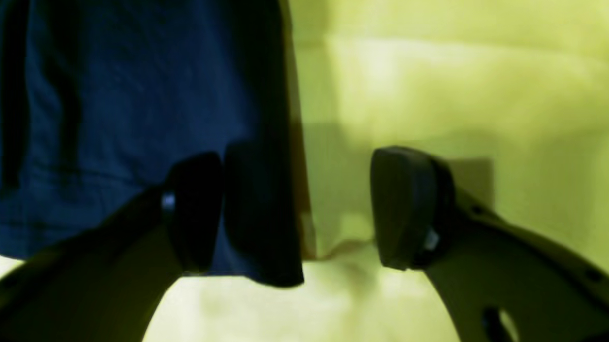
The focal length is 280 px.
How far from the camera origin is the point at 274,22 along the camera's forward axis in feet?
0.42

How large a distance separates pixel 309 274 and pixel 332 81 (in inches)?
3.61

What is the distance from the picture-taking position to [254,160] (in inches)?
4.88

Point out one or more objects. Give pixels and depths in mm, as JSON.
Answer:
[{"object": "T-shirt", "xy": [96, 120], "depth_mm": 159}]

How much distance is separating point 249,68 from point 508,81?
106mm

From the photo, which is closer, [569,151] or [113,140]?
[569,151]

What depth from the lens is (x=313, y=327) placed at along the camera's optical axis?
136 mm

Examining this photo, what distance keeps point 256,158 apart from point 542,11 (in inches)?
4.88

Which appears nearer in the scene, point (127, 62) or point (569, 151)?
point (569, 151)

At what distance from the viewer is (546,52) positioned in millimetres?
106

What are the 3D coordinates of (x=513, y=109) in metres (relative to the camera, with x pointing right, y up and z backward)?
(0.082, 0.024, -0.111)

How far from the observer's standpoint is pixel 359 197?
0.13 m

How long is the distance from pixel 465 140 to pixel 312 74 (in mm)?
71

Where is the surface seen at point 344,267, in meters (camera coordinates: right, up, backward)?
(0.019, -0.046, -0.132)

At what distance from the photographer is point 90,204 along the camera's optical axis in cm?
16.3

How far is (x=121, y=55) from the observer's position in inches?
6.03

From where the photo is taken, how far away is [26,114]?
165 mm
